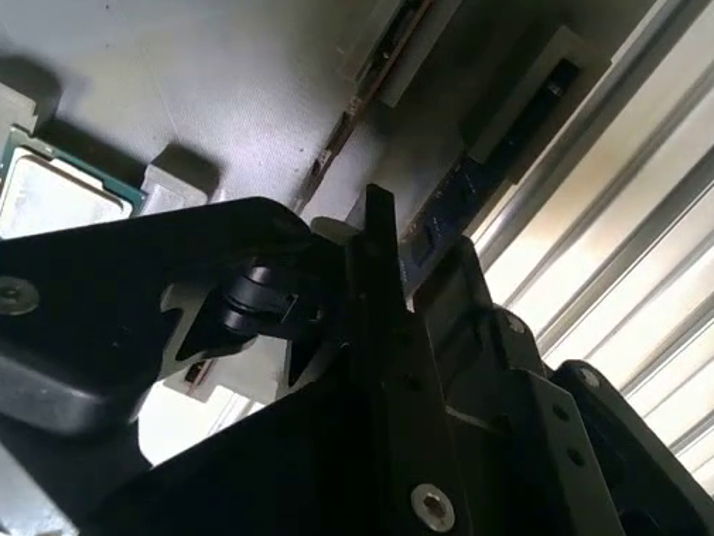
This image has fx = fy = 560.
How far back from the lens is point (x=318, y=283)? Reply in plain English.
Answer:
0.113 metres.
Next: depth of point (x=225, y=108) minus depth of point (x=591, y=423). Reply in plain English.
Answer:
It's 0.049 metres farther away.
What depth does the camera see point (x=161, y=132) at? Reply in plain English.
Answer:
0.154 metres.
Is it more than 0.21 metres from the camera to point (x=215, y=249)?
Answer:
no
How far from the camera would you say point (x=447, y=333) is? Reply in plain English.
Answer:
It's about 0.129 metres away.
